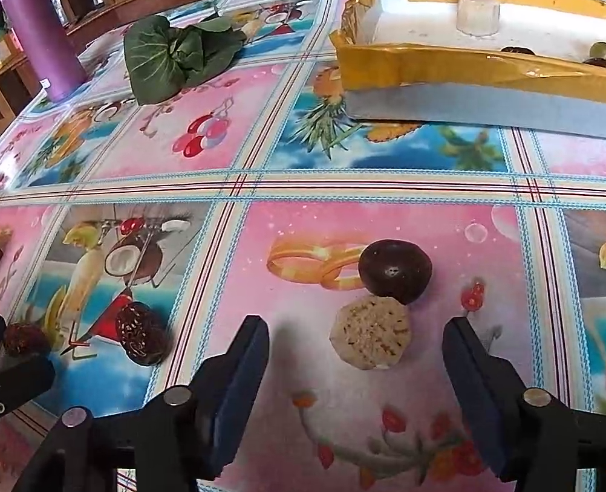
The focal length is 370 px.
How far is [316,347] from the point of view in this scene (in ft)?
0.430

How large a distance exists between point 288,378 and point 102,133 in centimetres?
27.1

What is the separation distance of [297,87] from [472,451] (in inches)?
9.12

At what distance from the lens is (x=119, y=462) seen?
65 mm

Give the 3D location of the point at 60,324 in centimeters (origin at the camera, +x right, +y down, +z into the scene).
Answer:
(-13.3, 4.4, 16.7)

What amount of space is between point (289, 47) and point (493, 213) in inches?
9.14

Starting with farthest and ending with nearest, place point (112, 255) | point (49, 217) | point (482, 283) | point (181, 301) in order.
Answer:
point (49, 217) → point (112, 255) → point (181, 301) → point (482, 283)

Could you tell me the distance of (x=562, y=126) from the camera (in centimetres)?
15.5

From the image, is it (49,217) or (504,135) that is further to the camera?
(49,217)

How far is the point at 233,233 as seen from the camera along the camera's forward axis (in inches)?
6.74

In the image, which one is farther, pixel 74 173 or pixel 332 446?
pixel 74 173

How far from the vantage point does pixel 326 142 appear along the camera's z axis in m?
0.195

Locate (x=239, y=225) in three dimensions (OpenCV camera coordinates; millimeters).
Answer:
(-30, -10, 173)

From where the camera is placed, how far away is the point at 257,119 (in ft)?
0.737

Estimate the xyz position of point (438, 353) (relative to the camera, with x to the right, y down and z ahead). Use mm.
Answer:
(46, 38, 118)

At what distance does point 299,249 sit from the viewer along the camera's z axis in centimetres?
15.7

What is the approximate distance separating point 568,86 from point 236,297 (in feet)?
0.599

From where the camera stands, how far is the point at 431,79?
0.158 m

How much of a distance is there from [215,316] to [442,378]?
90mm

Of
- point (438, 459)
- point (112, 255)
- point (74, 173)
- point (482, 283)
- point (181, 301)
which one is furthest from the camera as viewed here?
point (74, 173)

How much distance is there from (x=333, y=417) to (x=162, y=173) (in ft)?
0.561

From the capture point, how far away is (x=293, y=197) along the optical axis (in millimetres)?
176

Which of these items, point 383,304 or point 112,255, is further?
point 112,255
